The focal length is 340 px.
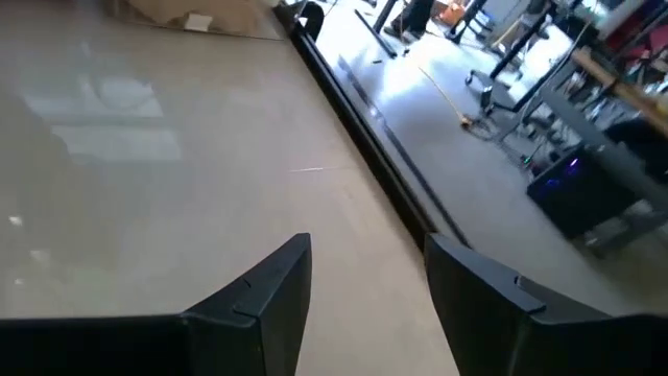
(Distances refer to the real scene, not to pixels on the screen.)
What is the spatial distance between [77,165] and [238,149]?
0.405 ft

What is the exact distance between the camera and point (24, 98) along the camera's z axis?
0.818 ft

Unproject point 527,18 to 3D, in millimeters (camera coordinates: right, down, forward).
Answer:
(1534, -1388, 2727)

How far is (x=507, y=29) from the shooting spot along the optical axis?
9.419 feet

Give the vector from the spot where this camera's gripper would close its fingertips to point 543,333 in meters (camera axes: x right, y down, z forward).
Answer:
(0.022, 0.005, -0.055)

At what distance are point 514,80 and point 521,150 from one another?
835mm

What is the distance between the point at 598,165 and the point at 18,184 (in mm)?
2202

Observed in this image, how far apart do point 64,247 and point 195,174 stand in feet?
0.333

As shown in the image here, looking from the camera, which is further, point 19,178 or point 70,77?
point 70,77

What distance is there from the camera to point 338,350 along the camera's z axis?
9.48 inches

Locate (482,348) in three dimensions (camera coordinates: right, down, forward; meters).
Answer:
(0.031, 0.034, 0.072)

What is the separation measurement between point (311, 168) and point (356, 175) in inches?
2.20

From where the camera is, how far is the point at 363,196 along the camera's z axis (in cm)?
36.1

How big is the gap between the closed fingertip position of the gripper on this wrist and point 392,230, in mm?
245

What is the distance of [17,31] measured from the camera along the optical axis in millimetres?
284

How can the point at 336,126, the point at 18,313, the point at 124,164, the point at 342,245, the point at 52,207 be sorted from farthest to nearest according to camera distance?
the point at 336,126 > the point at 342,245 > the point at 124,164 > the point at 52,207 > the point at 18,313

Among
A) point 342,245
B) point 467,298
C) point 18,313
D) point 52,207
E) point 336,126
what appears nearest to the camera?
point 467,298

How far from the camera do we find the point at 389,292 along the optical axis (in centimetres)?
29.5

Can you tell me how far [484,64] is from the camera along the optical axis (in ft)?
10.237

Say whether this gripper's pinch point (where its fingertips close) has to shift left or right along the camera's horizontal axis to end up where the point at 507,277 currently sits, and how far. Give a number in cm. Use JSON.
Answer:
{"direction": "right", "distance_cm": 2.6}

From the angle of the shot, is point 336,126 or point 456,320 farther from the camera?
point 336,126

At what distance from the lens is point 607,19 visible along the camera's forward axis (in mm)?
1695

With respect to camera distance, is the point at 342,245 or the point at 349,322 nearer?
the point at 349,322

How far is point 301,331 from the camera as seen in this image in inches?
3.53

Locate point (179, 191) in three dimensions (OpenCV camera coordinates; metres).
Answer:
(-0.125, 0.002, 0.261)

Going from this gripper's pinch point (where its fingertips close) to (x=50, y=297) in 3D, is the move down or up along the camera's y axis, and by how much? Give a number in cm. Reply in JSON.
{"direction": "down", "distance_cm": 4.1}

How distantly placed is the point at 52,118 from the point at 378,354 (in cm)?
30.1
